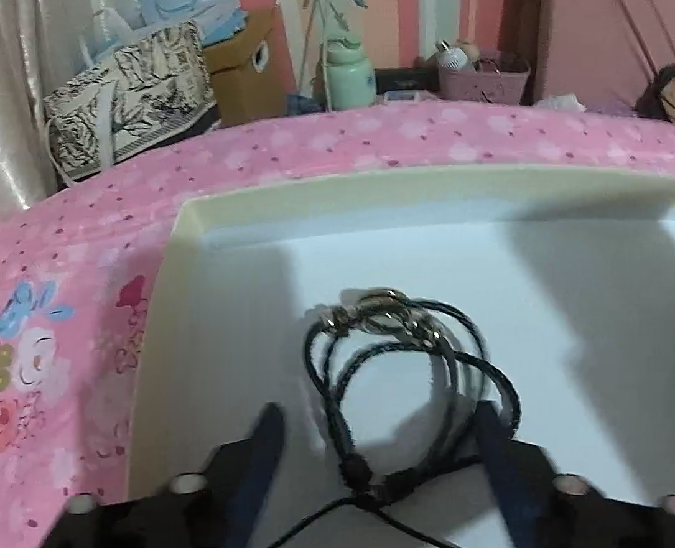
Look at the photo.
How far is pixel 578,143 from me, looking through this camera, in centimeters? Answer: About 19.1 centimeters from the camera.
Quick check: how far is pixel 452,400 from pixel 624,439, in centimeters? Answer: Somewhere around 7.2 centimeters.
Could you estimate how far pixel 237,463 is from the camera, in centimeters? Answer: Its depth is about 8.0 centimeters.
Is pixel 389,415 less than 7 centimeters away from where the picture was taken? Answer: No.
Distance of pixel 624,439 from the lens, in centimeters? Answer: The depth is 10.5 centimeters.
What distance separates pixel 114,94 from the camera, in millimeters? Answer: Looks like 389 millimeters.
